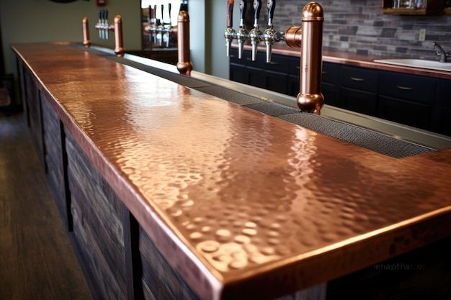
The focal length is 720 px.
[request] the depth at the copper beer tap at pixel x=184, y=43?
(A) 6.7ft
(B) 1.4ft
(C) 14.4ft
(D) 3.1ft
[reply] C
